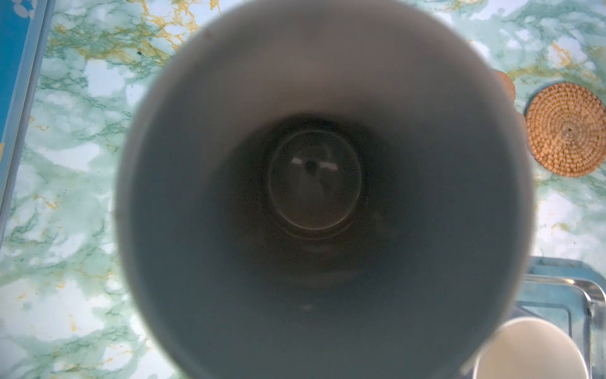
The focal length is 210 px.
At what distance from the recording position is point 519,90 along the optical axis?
26.2cm

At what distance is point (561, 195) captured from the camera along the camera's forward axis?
25.4 centimetres

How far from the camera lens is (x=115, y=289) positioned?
8.86 inches

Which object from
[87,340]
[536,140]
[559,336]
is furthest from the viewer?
[536,140]

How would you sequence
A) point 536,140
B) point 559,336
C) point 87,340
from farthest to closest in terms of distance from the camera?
point 536,140, point 87,340, point 559,336

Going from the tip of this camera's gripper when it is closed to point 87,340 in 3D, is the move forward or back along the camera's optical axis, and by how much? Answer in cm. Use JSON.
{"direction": "forward", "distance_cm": 12.6}

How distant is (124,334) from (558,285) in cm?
48.2

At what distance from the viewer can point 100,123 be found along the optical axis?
23.8 centimetres

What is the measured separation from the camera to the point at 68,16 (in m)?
0.246

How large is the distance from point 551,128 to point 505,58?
9.7cm

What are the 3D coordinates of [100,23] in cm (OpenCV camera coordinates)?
(-25.3, -16.6, 24.7)

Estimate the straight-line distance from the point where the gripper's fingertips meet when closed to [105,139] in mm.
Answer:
290

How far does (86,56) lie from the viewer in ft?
0.798

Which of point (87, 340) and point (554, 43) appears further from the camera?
point (554, 43)

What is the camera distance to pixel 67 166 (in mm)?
233

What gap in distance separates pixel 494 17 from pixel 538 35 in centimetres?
6.1

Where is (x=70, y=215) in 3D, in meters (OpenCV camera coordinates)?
(-0.266, 0.040, 0.229)

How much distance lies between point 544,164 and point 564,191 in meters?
0.041

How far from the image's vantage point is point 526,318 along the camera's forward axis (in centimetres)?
15.1

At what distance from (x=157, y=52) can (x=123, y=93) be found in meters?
0.059

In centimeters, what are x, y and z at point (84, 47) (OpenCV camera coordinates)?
(-26.9, -13.7, 24.4)

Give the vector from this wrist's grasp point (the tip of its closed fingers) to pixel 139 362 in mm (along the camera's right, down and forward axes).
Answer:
(-183, 130, 126)

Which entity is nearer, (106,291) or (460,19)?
(106,291)

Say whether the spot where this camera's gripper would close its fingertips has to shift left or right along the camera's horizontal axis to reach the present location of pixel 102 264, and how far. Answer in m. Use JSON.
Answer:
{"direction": "left", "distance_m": 0.228}

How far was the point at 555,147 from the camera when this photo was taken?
253 mm

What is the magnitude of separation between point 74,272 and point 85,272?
12 mm
